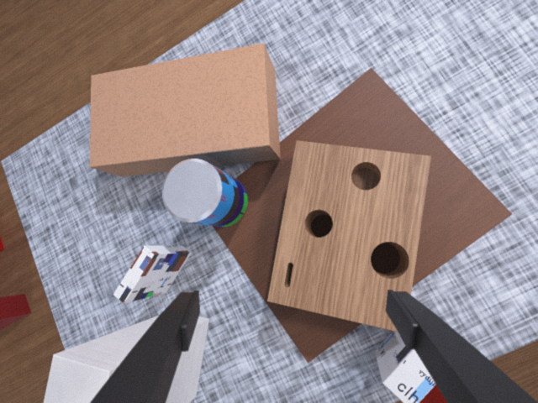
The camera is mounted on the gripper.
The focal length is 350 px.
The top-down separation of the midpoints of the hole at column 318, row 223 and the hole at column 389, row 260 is 86 mm.
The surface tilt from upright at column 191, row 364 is 0°.
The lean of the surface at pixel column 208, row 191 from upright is 90°.
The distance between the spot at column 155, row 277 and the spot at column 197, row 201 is 130 mm.
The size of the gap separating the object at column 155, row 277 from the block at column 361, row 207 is 137 mm.
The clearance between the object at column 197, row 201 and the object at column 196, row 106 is 16 mm.
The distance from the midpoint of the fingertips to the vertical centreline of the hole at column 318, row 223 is 47 mm.
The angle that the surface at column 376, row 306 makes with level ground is 0°.
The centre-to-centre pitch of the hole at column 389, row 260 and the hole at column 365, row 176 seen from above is 96 mm.
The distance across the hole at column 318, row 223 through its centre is 32 mm.
